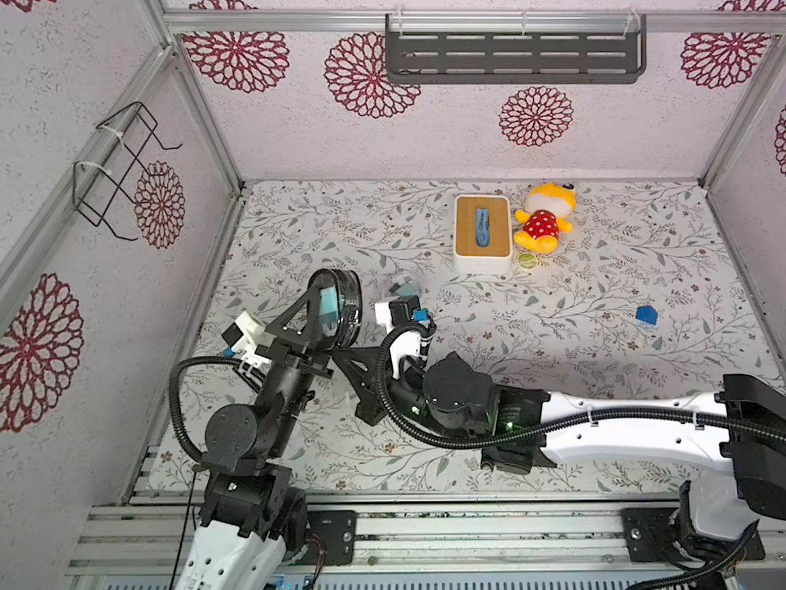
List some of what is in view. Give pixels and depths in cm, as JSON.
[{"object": "small blue cube", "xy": [646, 313], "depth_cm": 100.7}, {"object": "yellow plush toy", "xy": [544, 218], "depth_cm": 108.4}, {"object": "white wooden-top tissue box", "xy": [483, 223], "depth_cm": 111.1}]
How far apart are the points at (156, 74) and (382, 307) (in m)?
0.66
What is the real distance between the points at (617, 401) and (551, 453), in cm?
8.9
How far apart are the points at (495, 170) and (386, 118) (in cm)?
30.7
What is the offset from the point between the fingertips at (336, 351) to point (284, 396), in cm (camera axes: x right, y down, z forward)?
-5.6, 4.7, -3.5
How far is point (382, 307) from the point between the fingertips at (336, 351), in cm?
11.3
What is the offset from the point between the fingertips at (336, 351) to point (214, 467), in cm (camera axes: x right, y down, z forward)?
-9.8, 8.9, -13.0
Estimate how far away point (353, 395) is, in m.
0.90
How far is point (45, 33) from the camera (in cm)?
69.0
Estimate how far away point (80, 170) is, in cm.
73.1
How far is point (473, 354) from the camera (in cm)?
95.2
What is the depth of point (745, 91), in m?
1.08
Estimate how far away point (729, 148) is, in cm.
117.7
